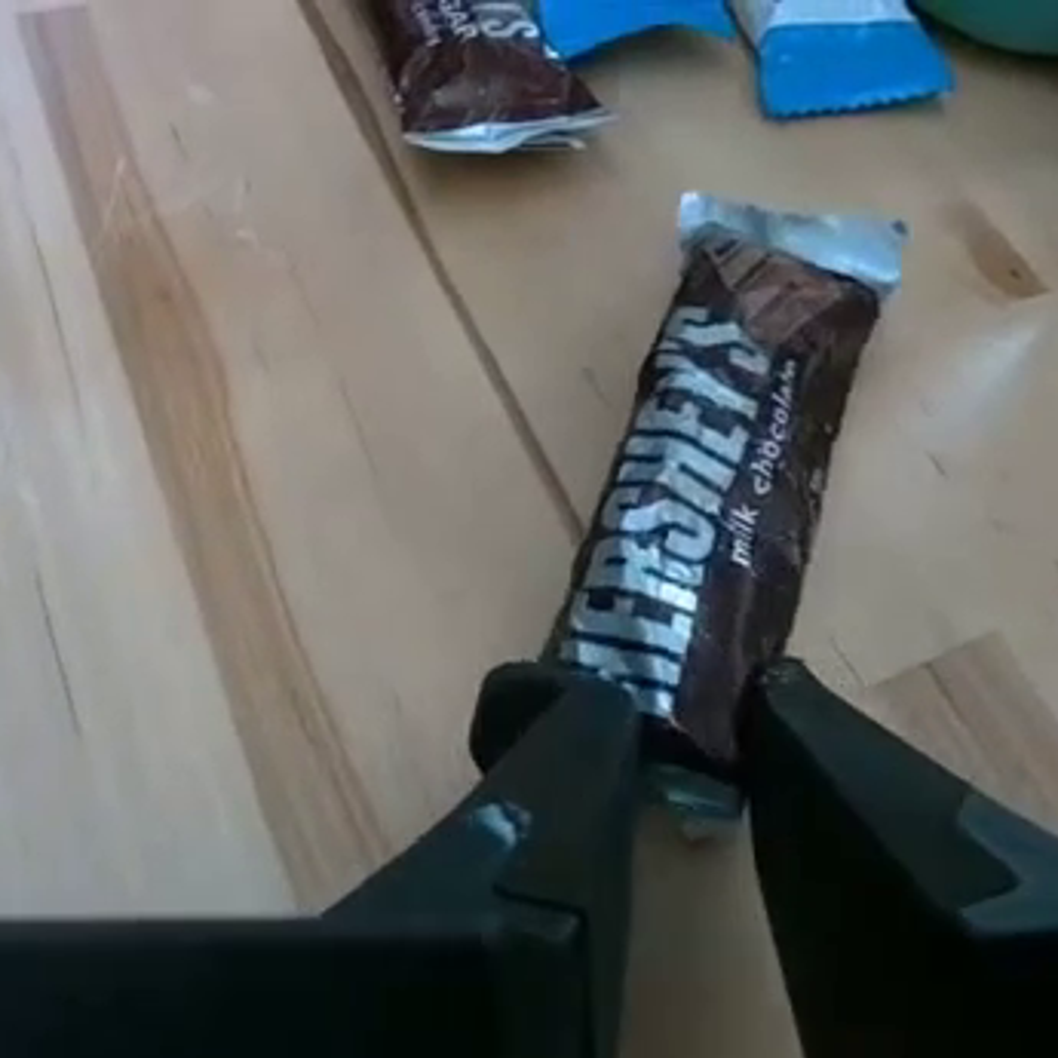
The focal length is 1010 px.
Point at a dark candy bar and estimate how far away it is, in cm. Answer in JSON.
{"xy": [676, 614], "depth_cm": 10.3}
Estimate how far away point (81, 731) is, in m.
0.107
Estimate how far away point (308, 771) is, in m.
0.107
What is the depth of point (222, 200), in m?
0.146
